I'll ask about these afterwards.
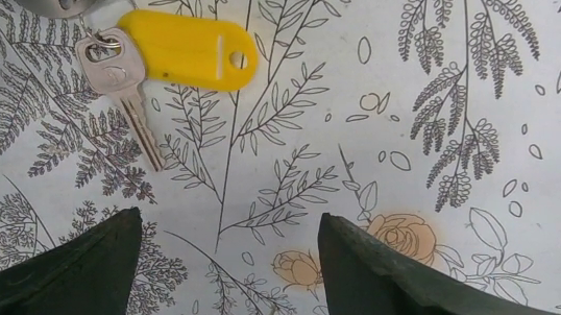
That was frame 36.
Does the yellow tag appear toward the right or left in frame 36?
left

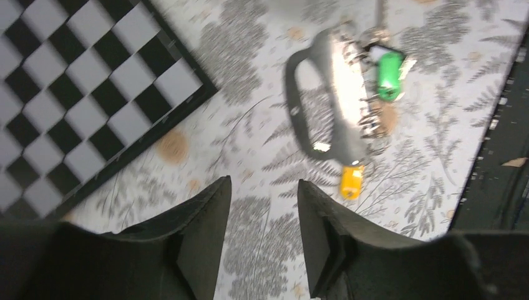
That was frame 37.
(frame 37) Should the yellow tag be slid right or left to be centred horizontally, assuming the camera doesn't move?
left

